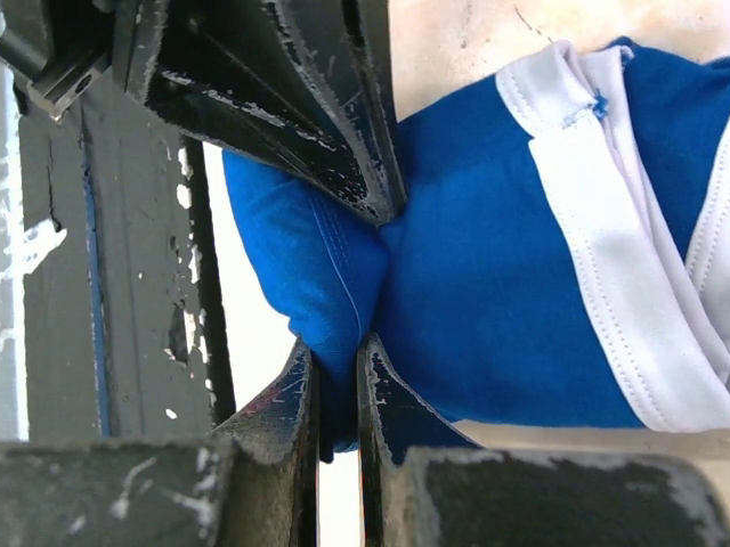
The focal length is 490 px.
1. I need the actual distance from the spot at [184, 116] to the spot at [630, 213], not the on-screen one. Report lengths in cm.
11.8 centimetres
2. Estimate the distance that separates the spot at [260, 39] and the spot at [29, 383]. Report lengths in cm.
22.6 centimetres
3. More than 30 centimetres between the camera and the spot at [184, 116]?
no
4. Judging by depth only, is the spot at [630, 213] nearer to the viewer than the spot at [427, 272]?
yes
